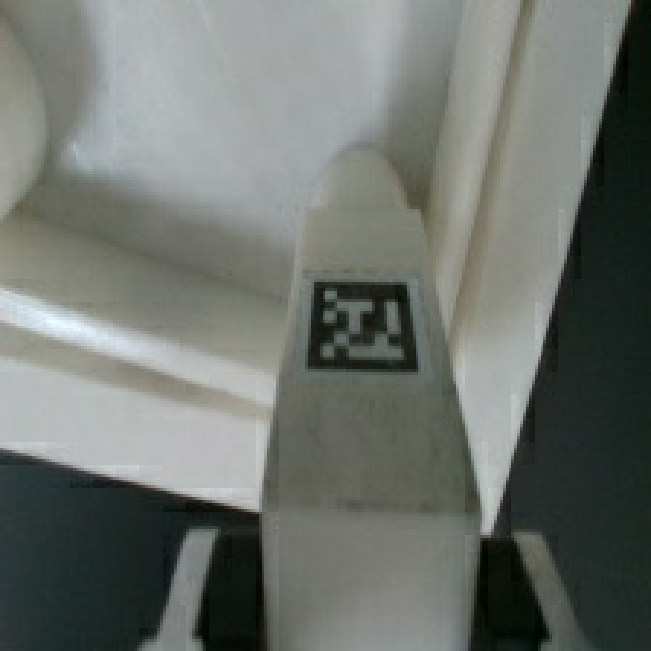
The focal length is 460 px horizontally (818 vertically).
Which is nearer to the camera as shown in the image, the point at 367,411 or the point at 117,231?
the point at 367,411

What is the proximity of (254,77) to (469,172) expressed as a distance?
6.4 centimetres

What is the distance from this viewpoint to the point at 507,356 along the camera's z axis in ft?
0.413

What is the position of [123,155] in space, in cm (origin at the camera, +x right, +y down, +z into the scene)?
(-6.4, -2.9, 14.3)

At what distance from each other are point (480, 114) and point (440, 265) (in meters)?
0.025

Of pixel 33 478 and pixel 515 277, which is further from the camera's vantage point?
pixel 33 478

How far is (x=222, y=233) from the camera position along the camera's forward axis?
14.9 centimetres

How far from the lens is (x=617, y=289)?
0.152 m

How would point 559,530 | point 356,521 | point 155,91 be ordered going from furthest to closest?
point 559,530, point 155,91, point 356,521

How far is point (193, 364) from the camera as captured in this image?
131mm

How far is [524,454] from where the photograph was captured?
0.561ft

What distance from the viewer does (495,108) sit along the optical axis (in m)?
0.110

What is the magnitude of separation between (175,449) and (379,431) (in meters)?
0.088

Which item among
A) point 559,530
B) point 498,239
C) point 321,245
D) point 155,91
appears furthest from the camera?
point 559,530

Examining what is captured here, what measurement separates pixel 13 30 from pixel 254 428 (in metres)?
0.096

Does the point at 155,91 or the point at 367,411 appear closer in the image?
the point at 367,411

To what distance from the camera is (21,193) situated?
13.8 centimetres

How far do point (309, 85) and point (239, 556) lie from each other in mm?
85

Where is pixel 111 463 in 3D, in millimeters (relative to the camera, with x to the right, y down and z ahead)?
(-66, 24, 140)

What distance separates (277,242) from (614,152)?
0.344 feet

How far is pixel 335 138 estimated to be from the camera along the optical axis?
14.0cm

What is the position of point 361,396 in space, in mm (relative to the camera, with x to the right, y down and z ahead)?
(5, 7, 73)

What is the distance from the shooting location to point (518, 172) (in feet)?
0.368
